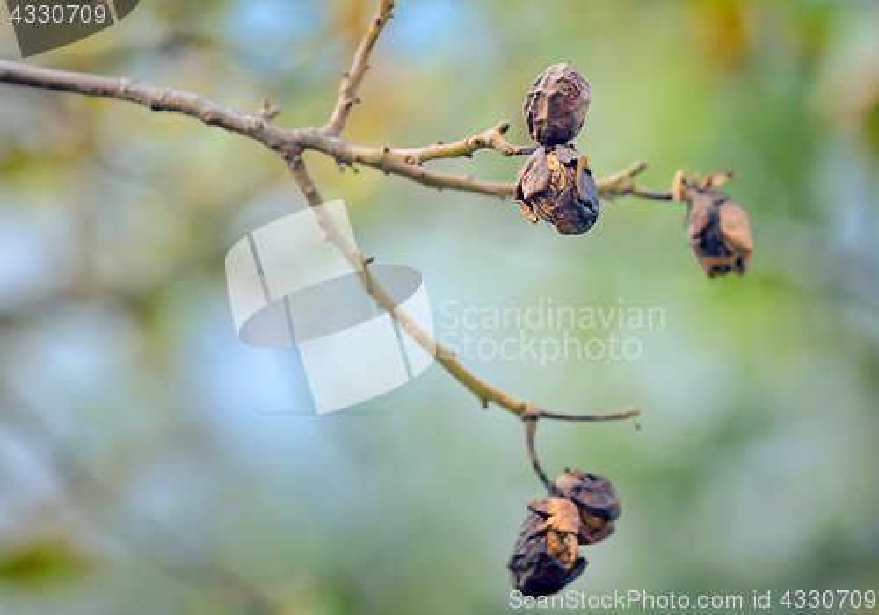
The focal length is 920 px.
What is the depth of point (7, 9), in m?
0.567
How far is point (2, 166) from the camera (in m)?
0.631
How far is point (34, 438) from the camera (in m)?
0.635
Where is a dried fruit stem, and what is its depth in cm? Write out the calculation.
Position in the image: (535, 454)
Edges: (524, 417), (551, 496)
Apparent size = √((551 − 524)² + (496 − 417)²) = 83 px
True size ≈ 3.6 cm
Distance from the camera = focal length × true size / apparent size = 920 × 3.6 / 83 = 39.9 cm
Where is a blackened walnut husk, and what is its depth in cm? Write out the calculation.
Position in the image: (714, 225)
Edges: (679, 171), (739, 274)
Apparent size = √((739 − 679)² + (274 − 171)²) = 119 px
True size ≈ 5.5 cm
Distance from the camera = focal length × true size / apparent size = 920 × 5.5 / 119 = 42.5 cm
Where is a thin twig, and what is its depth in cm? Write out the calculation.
Position in the image: (591, 417)
Edges: (540, 417), (640, 412)
Apparent size = √((640 − 540)² + (417 − 412)²) = 100 px
True size ≈ 4.5 cm
Distance from the camera = focal length × true size / apparent size = 920 × 4.5 / 100 = 41.4 cm
